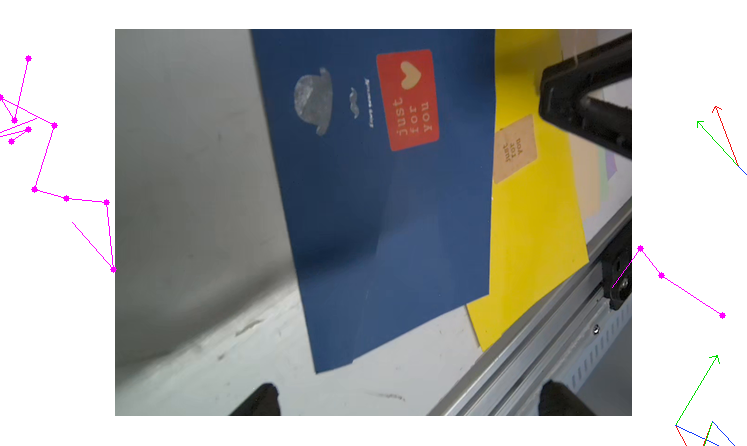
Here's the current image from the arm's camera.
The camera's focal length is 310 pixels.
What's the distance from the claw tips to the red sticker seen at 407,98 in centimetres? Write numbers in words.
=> Twelve centimetres
